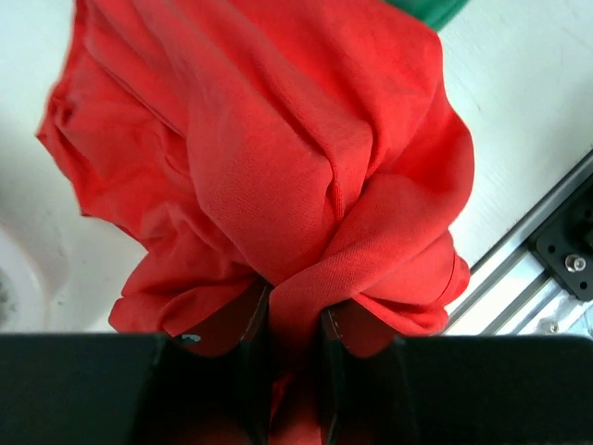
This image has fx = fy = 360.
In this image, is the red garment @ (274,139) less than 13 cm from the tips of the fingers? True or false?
True
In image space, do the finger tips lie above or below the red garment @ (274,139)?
Below
